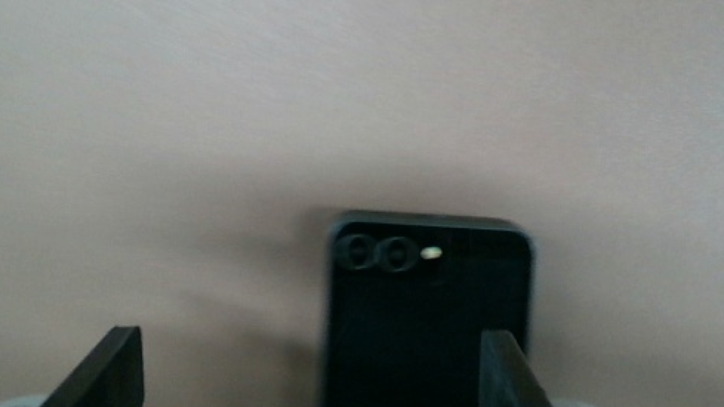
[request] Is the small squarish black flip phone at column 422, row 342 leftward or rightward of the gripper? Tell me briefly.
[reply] I'm going with right.
